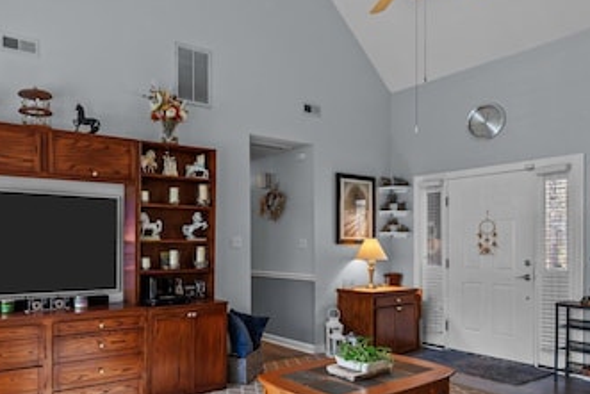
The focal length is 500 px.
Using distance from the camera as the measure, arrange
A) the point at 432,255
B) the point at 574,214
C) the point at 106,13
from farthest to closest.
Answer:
the point at 432,255 > the point at 574,214 > the point at 106,13

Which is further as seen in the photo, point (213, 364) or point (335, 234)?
point (335, 234)

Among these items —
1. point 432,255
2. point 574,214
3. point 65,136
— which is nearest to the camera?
point 65,136

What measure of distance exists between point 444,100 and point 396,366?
4101 mm

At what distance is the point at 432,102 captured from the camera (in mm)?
6679

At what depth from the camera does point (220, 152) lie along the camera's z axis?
5.00m

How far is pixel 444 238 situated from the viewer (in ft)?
21.1

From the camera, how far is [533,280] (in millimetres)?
5714

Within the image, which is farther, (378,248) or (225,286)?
(378,248)

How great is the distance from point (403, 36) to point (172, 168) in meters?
3.44

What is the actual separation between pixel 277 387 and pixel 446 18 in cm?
471

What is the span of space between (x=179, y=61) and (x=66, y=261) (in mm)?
2195

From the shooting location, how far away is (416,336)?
6.21 meters

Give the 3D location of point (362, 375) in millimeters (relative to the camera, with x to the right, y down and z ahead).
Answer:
(379, 1050, 2937)

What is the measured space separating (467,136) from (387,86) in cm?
129

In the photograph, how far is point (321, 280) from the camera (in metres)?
5.93

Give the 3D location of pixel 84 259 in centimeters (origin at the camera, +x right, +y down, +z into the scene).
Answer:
(-168, 49, 373)

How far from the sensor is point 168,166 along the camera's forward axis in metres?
4.32

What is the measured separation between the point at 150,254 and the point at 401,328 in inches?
126

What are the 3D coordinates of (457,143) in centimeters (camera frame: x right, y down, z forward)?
(184, -59, 643)

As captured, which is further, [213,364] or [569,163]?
[569,163]

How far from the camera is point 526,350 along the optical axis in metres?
5.67

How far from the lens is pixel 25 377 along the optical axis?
120 inches
